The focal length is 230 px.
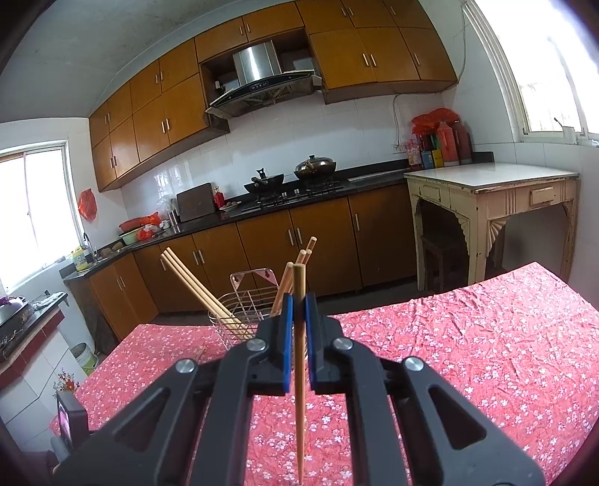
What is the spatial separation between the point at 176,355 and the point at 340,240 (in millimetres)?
1198

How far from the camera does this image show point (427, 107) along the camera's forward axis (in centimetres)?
155.1

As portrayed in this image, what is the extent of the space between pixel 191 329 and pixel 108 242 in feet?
7.41

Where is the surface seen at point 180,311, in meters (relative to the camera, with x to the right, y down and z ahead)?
(-1.074, 0.614, 1.832)

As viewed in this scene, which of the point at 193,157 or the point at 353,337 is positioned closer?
the point at 353,337

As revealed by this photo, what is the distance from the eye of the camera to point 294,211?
1426mm

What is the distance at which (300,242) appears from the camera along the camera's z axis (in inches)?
58.69

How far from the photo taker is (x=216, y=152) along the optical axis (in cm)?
189.9

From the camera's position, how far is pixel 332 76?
127.2 centimetres

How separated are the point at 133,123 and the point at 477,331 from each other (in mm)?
2542

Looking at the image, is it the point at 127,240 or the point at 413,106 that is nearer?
the point at 413,106

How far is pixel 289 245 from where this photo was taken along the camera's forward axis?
4.936ft

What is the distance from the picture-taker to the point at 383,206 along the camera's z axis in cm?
135.5

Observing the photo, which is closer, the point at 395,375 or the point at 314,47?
the point at 395,375

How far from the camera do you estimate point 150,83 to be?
1.36 m

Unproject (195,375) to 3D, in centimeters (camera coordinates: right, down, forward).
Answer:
(-3.4, 4.4, 6.2)

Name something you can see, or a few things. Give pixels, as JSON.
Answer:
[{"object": "upright chopstick", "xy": [300, 374]}]

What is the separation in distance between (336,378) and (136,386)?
51.9cm
